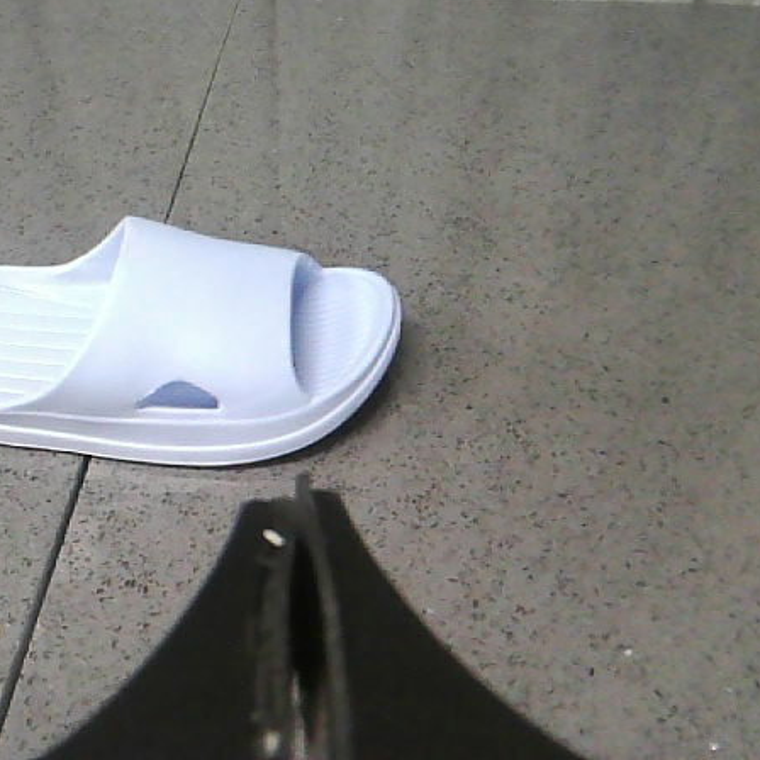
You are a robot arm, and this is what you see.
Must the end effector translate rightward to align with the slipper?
No.
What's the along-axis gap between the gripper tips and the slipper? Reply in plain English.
Projected onto the approach axis, the distance from the fingertips to the slipper comes to 7.9 in.
